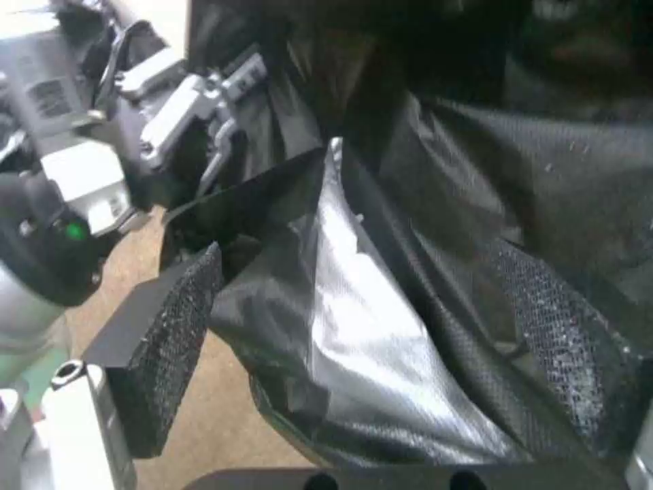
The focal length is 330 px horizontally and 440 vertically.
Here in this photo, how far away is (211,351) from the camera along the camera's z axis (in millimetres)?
683

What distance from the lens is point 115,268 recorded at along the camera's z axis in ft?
2.47

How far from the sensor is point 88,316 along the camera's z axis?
0.69m

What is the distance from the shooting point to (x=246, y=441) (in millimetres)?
619

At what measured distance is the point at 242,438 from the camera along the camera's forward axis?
62.1 cm
